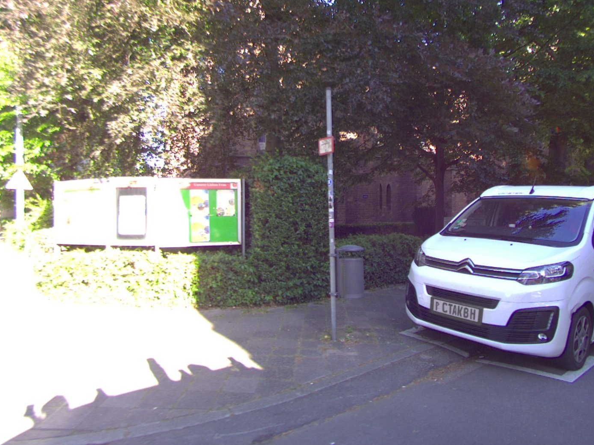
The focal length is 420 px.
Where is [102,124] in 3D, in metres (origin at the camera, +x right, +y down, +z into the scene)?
(-4.55, -2.20, 9.82)

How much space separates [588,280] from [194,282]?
5.06 metres

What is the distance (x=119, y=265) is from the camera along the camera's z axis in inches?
263

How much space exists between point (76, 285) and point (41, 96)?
2895mm

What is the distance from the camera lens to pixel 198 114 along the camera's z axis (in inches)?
245

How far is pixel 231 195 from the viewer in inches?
278

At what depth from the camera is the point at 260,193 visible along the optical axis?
21.8 ft

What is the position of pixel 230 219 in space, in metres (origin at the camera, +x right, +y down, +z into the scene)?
(-1.12, -0.04, 7.10)

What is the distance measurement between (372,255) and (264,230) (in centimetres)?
255

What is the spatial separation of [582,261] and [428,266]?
4.98 ft

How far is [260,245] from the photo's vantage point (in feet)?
22.4

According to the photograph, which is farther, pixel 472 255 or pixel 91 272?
pixel 91 272

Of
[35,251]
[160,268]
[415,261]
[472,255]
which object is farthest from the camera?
[35,251]

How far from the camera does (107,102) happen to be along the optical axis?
540 centimetres

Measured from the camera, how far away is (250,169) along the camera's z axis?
23.9ft

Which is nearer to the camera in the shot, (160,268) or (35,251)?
(160,268)

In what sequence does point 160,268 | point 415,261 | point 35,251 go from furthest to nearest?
point 35,251, point 160,268, point 415,261

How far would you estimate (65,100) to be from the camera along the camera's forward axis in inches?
255

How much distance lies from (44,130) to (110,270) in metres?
14.3

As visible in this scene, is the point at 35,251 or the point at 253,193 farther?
the point at 35,251

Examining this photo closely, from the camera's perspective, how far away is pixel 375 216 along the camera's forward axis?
26.2 metres

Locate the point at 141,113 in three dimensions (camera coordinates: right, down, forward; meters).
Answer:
(-2.21, -1.49, 5.96)

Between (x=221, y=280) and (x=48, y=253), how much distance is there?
329cm
